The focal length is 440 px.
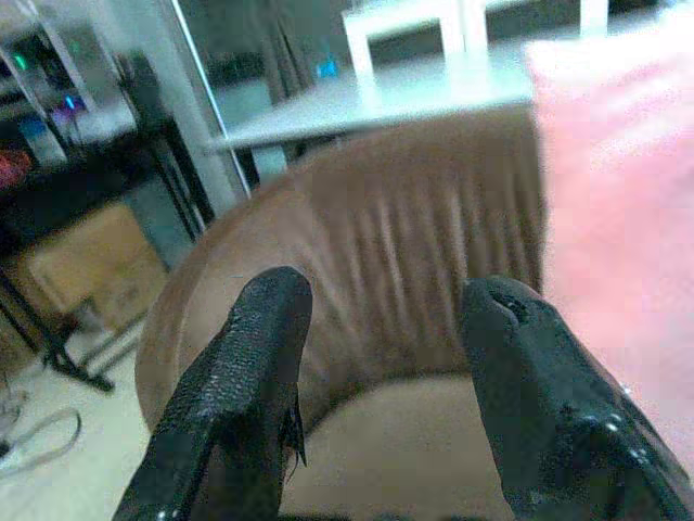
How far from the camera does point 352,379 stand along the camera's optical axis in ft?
2.279

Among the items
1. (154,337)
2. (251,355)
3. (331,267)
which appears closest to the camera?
(251,355)

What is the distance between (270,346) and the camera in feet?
0.227

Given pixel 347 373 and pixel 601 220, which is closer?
pixel 601 220

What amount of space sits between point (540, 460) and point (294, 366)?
0.137ft

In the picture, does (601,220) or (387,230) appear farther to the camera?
(387,230)

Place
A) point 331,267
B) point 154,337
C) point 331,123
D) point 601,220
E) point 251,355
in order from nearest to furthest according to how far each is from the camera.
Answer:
1. point 251,355
2. point 601,220
3. point 154,337
4. point 331,267
5. point 331,123

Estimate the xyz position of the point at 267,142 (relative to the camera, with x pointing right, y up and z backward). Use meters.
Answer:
(-0.172, 0.242, -0.904)

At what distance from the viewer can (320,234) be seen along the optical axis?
2.140 ft

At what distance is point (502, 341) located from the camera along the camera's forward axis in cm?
7.6

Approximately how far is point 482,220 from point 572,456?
0.572 m

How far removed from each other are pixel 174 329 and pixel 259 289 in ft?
1.745

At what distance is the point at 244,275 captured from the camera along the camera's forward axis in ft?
1.999

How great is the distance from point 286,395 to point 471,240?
572mm

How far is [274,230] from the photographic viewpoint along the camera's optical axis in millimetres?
642

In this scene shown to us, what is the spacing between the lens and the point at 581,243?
0.346 m

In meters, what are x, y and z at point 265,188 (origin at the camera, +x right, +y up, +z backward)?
(-0.134, 0.113, -0.692)

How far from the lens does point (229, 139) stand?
0.955 meters

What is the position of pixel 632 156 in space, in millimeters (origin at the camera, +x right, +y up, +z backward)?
(194, 72, -303)

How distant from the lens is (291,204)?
66.0 centimetres

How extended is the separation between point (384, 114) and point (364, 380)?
1.560 ft

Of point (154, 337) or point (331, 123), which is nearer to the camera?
point (154, 337)

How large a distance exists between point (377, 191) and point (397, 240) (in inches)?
3.04
